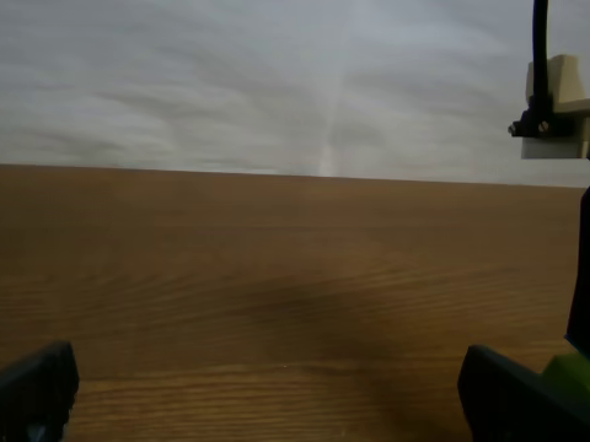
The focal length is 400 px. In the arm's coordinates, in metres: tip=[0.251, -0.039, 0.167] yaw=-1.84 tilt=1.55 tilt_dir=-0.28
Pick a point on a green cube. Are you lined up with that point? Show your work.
Green cube: pixel (582, 379)
Where the gripper would land, going straight down: below the image
Offset right in the image ≈ 0.179 m
Offset up in the image ≈ 0.091 m
Image right, in the arm's axes = (cos(yaw), sin(yaw)) = (cos(-1.84), sin(-1.84)) = (-0.266, -0.964)
Image up, in the arm's axes = (-sin(yaw), cos(yaw)) = (0.964, -0.266)
Move = offset right × image right + offset up × image up = 0.179 × (-0.266, -0.964) + 0.091 × (0.964, -0.266) = (0.040, -0.197) m
Goal = tip + move = (0.251, -0.039) + (0.040, -0.197) = (0.291, -0.236) m
Length of the move = √(0.040² + (-0.197)²) = 0.201 m
Lined up (within 0.02 m)? 0.201 ≥ 0.02, so no
